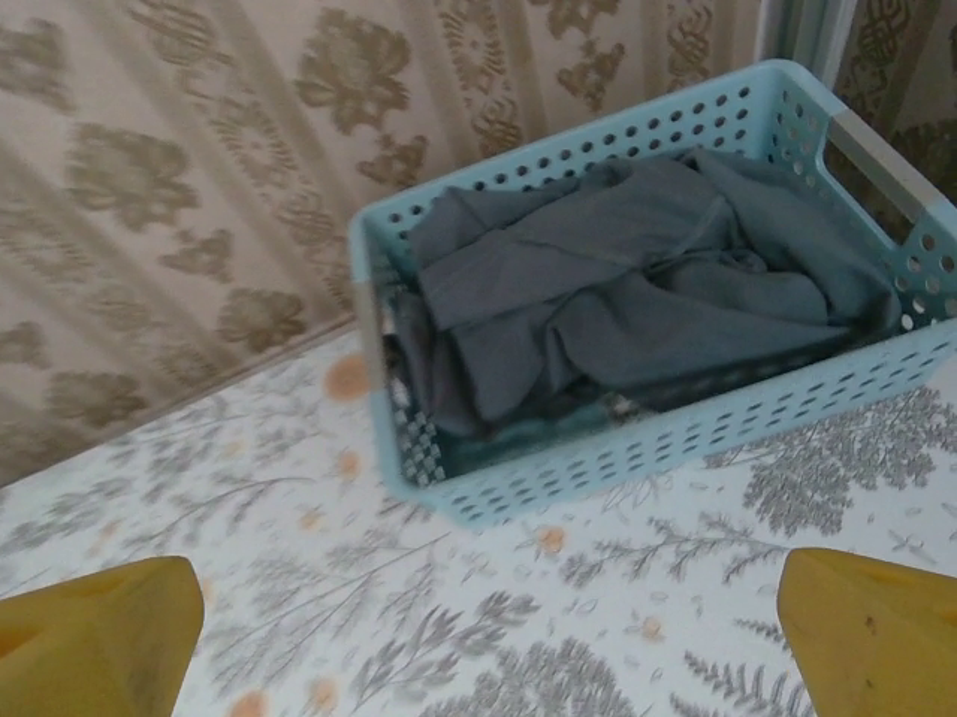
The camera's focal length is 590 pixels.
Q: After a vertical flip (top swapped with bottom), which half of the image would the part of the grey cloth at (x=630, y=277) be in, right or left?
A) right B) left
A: A)
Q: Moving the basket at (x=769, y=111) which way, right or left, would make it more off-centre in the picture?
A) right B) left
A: A)
